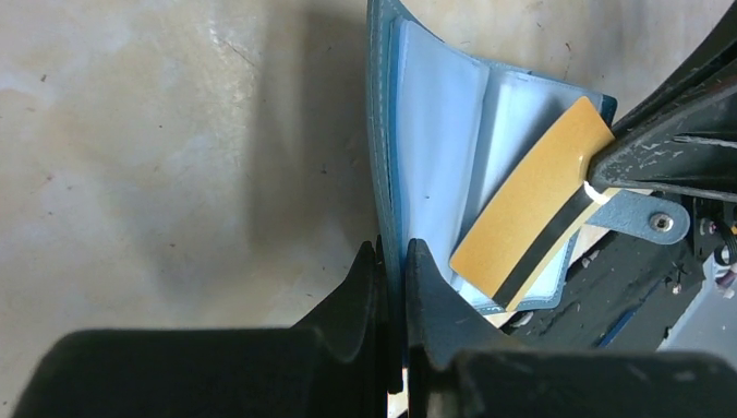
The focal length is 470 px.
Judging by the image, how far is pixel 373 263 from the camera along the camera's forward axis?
118mm

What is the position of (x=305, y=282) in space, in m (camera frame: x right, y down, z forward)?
(-0.020, 0.023, 0.155)

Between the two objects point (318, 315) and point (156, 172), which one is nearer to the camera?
point (318, 315)

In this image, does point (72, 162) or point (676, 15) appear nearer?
point (72, 162)

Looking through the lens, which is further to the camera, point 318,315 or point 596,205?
point 596,205

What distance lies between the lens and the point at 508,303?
20.3cm

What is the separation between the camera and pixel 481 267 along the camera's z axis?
190 mm

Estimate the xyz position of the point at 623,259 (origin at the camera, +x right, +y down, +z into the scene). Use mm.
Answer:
(160, 32, 288)

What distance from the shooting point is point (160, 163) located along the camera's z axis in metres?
0.122

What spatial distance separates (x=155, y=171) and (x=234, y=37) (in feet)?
0.135

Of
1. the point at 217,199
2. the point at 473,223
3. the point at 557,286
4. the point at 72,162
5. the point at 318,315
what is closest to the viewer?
the point at 318,315

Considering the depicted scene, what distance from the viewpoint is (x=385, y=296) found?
0.101 metres

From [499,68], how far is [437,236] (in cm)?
6.9

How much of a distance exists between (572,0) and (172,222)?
0.654 ft

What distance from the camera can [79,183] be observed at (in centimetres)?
11.3

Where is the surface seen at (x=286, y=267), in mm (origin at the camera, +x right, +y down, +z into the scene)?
(-25, 18, 149)

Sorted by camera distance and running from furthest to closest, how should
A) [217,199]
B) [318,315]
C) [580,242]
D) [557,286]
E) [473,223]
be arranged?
[580,242] > [557,286] > [473,223] > [217,199] > [318,315]

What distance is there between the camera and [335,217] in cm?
15.7

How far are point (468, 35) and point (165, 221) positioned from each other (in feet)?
0.414

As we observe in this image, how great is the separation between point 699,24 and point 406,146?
0.977 ft

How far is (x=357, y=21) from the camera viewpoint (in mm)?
148

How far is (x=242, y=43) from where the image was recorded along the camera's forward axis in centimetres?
12.8

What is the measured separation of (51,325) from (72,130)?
0.151ft
